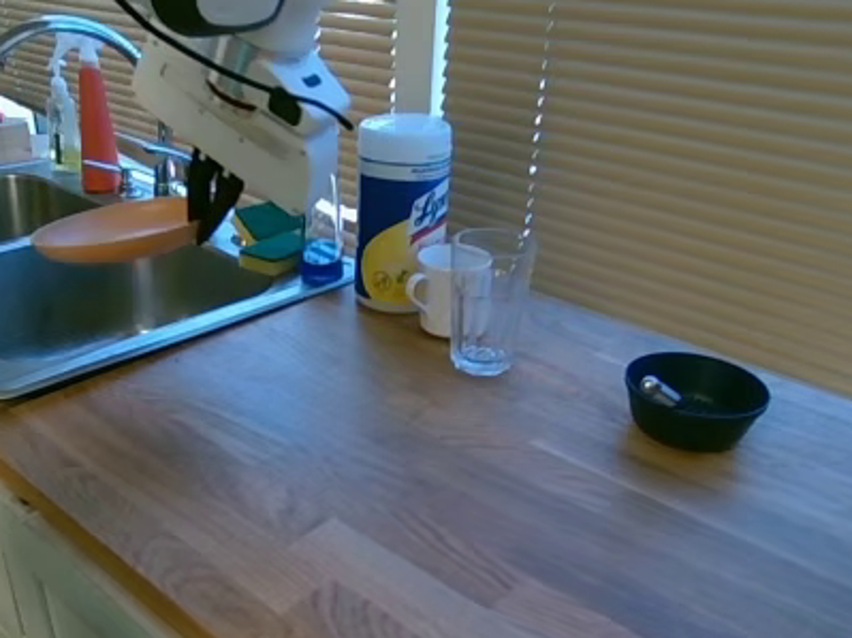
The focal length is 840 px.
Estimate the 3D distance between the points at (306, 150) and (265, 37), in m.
0.088
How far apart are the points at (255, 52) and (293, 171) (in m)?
0.098
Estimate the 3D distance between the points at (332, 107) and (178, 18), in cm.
15.1
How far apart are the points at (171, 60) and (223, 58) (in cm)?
8.4
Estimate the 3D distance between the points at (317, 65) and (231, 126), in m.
0.088
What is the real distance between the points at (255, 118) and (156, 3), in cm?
15.3
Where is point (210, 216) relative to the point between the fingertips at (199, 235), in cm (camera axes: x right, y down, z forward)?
1.5, -1.0, -3.3
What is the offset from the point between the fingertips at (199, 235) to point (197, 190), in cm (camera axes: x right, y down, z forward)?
0.5, -3.2, -4.1
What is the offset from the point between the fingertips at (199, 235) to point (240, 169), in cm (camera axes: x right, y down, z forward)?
5.0, -3.7, -8.8
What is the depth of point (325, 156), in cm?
69.6
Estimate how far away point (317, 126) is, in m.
0.665
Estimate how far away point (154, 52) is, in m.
0.719
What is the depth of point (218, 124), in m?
0.723
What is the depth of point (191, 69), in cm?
70.9
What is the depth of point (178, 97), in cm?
73.0
